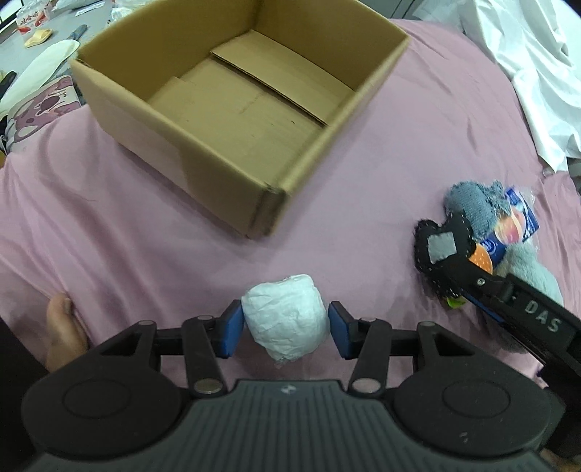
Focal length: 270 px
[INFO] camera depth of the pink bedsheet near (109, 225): 17.0 centimetres.
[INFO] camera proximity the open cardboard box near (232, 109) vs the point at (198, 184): The point at (198, 184).
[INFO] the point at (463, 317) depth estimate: 20.1 centimetres.
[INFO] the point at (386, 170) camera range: 22.5 centimetres.
